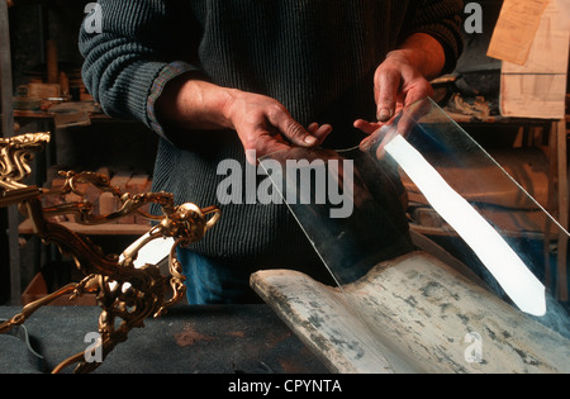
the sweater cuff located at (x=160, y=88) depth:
103.0 centimeters.
